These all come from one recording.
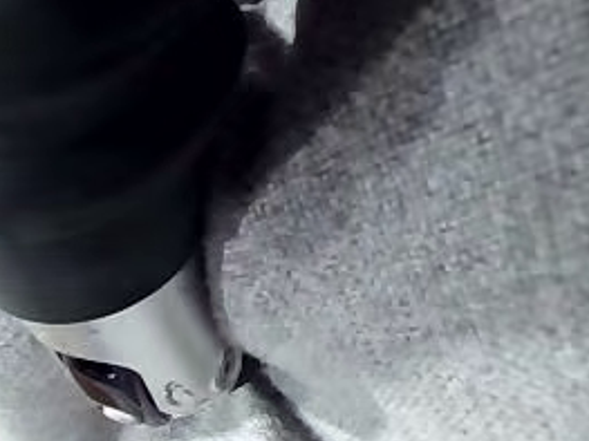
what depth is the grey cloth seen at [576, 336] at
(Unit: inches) 2.6in.
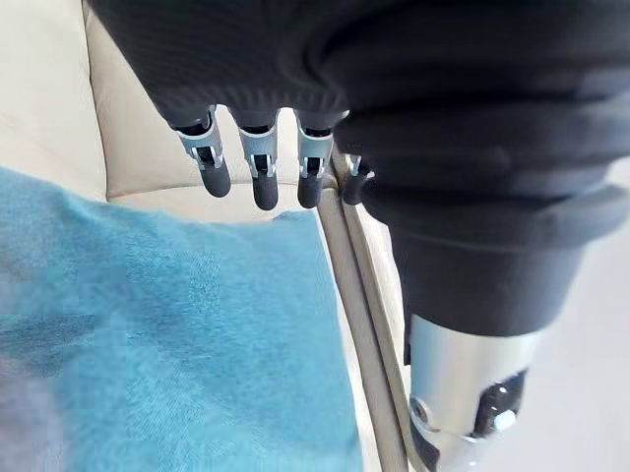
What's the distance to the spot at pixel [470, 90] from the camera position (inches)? 1.8in.
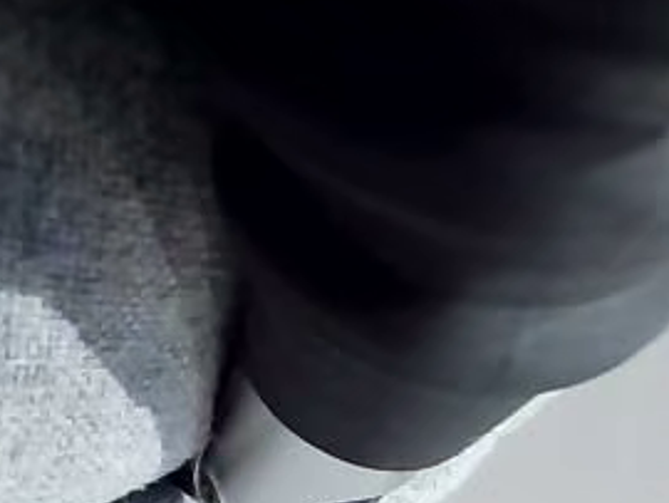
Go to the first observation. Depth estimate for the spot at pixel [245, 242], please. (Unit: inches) 2.9in.
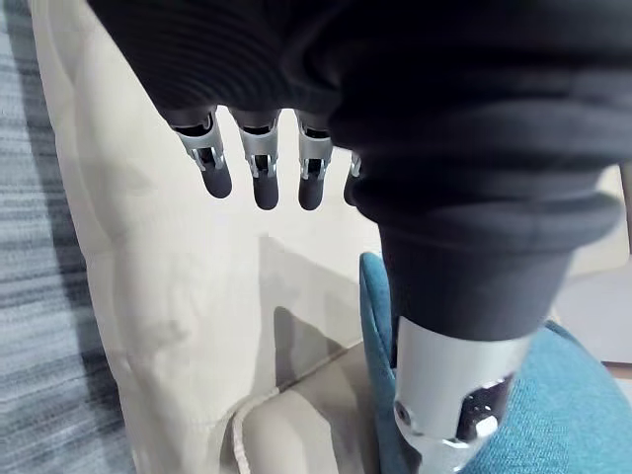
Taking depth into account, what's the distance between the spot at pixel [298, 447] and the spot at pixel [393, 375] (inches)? 4.2in.
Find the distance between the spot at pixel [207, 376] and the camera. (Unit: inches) 9.5in.
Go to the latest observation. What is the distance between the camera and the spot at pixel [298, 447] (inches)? 8.9in.
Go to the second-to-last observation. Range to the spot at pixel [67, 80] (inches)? 2.6in.
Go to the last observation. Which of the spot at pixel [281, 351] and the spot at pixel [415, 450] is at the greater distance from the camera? The spot at pixel [281, 351].
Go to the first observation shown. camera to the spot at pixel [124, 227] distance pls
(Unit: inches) 2.6in.
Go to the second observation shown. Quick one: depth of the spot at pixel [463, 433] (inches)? 2.7in.
